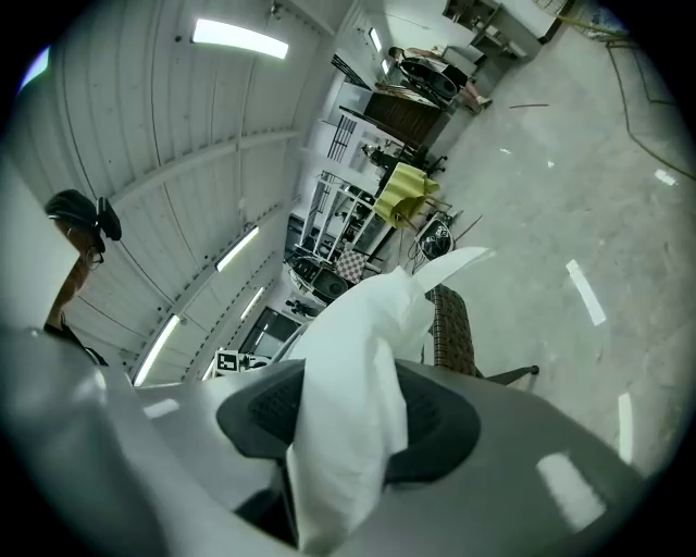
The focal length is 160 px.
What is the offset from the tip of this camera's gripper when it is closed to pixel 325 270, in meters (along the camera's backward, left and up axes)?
(-2.038, 0.270, 0.169)

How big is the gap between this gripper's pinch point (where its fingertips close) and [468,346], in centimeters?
18.7

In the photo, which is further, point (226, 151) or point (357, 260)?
point (357, 260)

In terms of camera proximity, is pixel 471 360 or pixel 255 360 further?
pixel 255 360

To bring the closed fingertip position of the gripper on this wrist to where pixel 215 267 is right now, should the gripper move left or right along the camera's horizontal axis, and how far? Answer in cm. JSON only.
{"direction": "left", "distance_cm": 217.2}

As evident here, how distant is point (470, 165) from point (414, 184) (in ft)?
2.735

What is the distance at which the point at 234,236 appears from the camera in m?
2.939

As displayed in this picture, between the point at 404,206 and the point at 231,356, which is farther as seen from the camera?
the point at 404,206

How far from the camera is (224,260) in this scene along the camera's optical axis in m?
2.430

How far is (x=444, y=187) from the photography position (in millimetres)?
1847

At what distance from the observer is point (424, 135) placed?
3.352m

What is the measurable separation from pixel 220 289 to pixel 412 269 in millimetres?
3935

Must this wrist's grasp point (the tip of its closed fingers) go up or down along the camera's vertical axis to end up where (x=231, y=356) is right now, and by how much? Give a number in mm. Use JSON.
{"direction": "down", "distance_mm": 157}

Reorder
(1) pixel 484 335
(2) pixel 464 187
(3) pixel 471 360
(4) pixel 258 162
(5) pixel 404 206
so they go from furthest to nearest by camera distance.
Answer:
(4) pixel 258 162 > (5) pixel 404 206 > (2) pixel 464 187 > (1) pixel 484 335 > (3) pixel 471 360

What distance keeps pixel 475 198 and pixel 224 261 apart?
3.519 meters

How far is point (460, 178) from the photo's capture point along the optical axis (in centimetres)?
151.2

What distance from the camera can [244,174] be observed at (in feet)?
7.456

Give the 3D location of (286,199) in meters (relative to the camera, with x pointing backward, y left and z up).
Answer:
(-3.973, 1.600, 2.120)

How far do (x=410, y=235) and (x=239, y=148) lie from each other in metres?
2.750

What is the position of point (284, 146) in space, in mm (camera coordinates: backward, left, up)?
(-2760, 1305, 2788)

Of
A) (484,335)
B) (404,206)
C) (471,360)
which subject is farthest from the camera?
(404,206)

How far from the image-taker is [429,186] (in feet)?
5.185

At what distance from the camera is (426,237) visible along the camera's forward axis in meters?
1.424

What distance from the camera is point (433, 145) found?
2.194 metres

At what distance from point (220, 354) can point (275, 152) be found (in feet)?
12.321

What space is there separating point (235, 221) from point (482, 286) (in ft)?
12.256

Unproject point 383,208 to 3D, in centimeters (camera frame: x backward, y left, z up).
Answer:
(-163.0, -38.8, 74.9)
